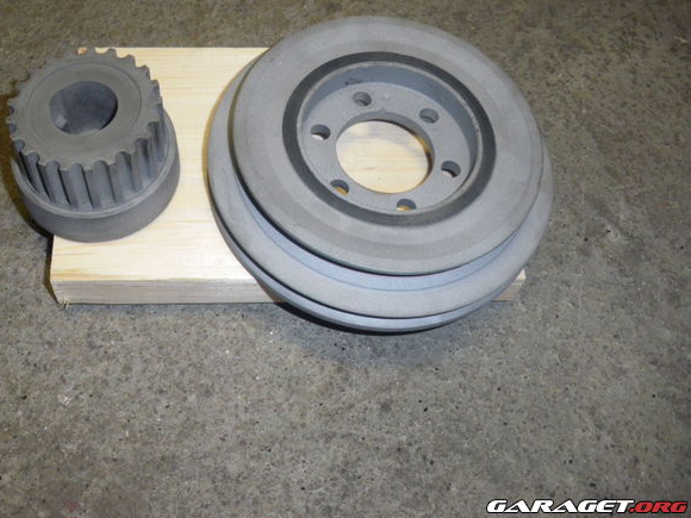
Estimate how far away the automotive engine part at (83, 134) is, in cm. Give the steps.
Opposite edges: (93, 49), (93, 242)
True size ≈ 8.5 cm
Size in the image = 242 − 49 = 193 px
Focal length ≈ 790 px
Depth = focal length × true size / size in the image = 790 × 8.5 / 193 = 34.8 cm
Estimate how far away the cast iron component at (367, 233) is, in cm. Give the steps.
Opposite edges: (204, 170), (552, 170)
True size ≈ 16.2 cm
Size in the image = 552 − 204 = 348 px
Depth = focal length × true size / size in the image = 790 × 16.2 / 348 = 36.8 cm
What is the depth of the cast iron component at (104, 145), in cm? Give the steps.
Opposite edges: (93, 49), (93, 242)
True size ≈ 8.5 cm
Size in the image = 242 − 49 = 193 px
Depth = focal length × true size / size in the image = 790 × 8.5 / 193 = 34.8 cm
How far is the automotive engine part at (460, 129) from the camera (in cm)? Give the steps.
Opposite edges: (204, 170), (552, 170)
True size ≈ 16.2 cm
Size in the image = 552 − 204 = 348 px
Depth = focal length × true size / size in the image = 790 × 16.2 / 348 = 36.8 cm
